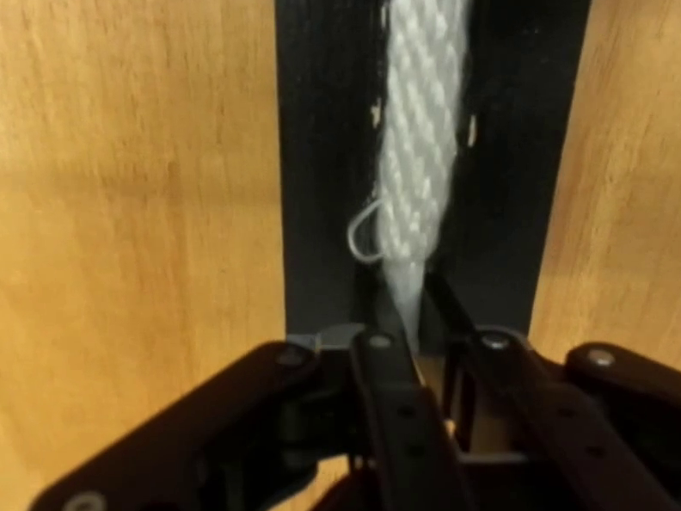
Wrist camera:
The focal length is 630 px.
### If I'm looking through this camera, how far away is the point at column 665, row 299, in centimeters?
24.1 centimeters

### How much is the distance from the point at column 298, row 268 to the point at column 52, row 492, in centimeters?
8.8 centimeters

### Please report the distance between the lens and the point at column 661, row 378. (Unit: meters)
0.119 meters

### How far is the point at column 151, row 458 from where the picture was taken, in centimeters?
9.1 centimeters

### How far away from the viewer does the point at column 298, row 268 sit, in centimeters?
16.2 centimeters

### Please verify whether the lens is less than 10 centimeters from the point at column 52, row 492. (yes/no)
Yes

